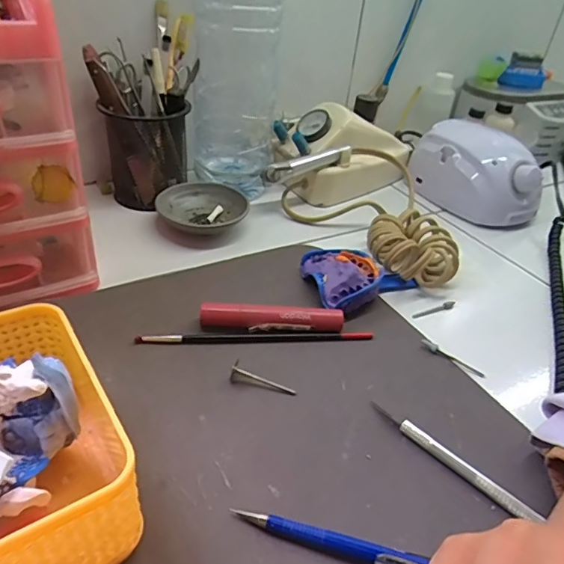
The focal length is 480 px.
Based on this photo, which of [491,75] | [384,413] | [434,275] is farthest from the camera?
[491,75]

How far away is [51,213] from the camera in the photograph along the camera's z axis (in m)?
0.341

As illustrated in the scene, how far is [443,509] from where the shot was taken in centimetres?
26.2

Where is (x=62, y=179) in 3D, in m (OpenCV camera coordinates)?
(-0.151, -0.071, 0.330)

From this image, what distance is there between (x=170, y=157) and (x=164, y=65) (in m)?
0.085

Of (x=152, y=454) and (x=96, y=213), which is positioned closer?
(x=152, y=454)

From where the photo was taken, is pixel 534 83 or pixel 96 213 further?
pixel 534 83

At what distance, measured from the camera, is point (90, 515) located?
189 mm

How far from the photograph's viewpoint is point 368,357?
1.138 ft

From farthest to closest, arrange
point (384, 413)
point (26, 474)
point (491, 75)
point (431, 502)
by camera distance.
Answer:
point (491, 75)
point (384, 413)
point (431, 502)
point (26, 474)

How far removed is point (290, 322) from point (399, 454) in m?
0.119

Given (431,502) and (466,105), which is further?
(466,105)

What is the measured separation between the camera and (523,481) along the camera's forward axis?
0.276 metres

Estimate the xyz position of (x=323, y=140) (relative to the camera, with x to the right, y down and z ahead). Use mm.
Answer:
(47, -159, 538)

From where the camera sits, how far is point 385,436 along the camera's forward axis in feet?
0.968

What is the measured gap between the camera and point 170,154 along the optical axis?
0.483 m

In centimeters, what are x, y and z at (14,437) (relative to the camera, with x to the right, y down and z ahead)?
(-13.9, 8.1, 24.9)

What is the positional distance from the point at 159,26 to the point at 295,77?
0.180 metres

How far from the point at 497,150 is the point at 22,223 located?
1.597 ft

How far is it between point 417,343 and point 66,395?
248 mm

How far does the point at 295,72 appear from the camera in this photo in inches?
22.97

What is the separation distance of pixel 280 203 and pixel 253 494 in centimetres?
32.8

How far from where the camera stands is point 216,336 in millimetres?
349
